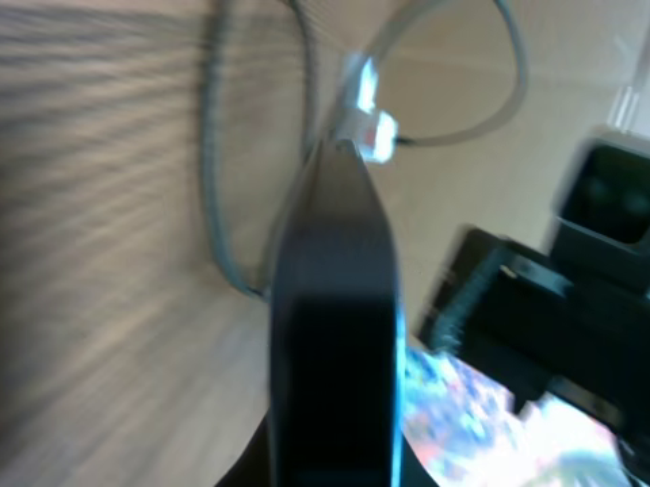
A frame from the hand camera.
[request] Give me the range from the camera to point column 171, row 410.
Options: 115 millimetres | 202 millimetres
[reply] 202 millimetres
[request] How far off is point column 591, row 340 from whoever took this picture?
Options: 93 millimetres | 201 millimetres
[reply] 201 millimetres
[request] How much distance lies between point column 509, row 352 and point column 115, row 172, point to point?
Options: 190 millimetres | 276 millimetres
[reply] 190 millimetres
[request] For point column 179, row 369 and point column 141, row 71, how much farther from the camera is the first?
Options: 67 millimetres | 218 millimetres | 148 millimetres | 100 millimetres
[reply] 67 millimetres
